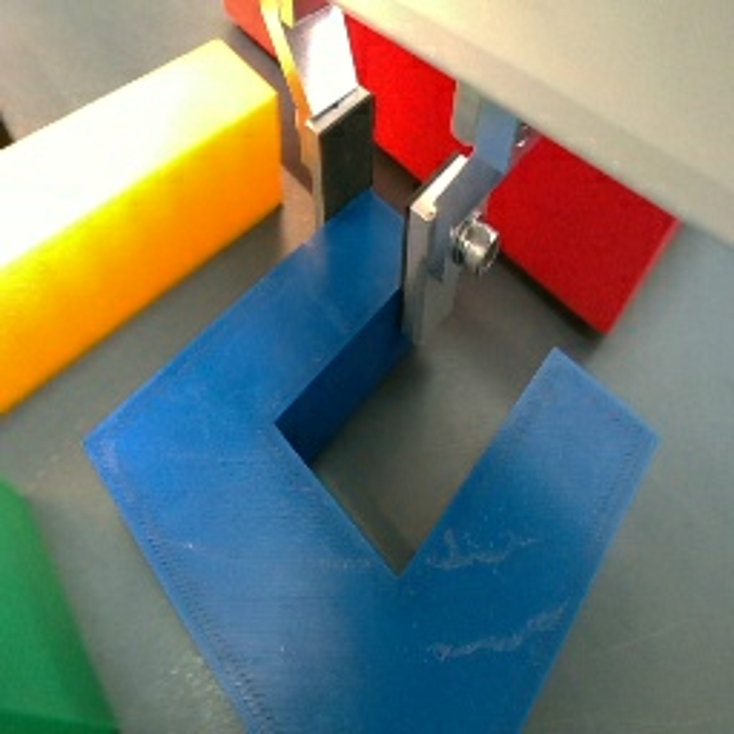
> From the camera's point of view, which is nearer: pixel (245, 388) or pixel (454, 342)?
a) pixel (245, 388)
b) pixel (454, 342)
a)
> please estimate depth for pixel (511, 308)
a) 7 inches
b) 4 inches
a)
> what is distance of pixel (508, 422) to the camera
a) 9 inches
b) 5 inches
b)
> In this photo, does pixel (715, 531) lie less than 9 inches from the point the shot was taken from?
a) No
b) Yes
b)
> I need the actual distance from pixel (508, 422) to pixel (24, 457), not the on-screen one.
a) 13 inches
b) 6 inches
c) 8 inches
b)
> Of pixel (216, 686) and pixel (24, 457), is the latter farther from the camera?
a) Yes
b) No
a)
